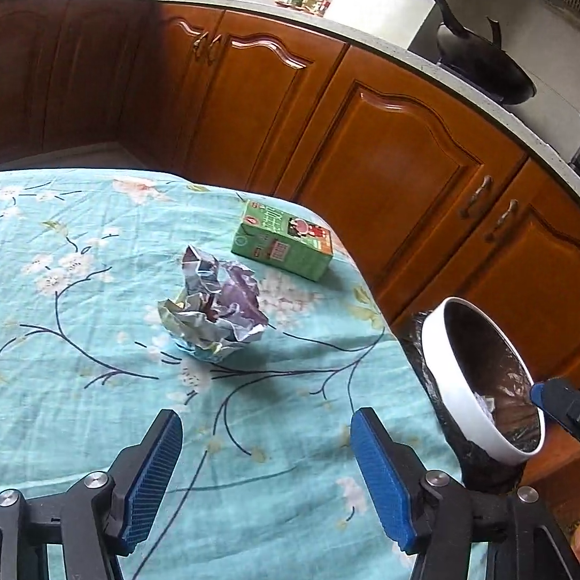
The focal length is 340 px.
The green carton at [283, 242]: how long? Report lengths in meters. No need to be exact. 0.08m.
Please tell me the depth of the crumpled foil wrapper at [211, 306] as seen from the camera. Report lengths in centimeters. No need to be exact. 20cm.
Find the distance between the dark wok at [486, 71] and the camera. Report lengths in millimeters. 493mm.
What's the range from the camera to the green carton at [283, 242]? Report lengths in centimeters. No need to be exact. 29cm.
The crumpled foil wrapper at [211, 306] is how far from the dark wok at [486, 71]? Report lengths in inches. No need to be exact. 33in.
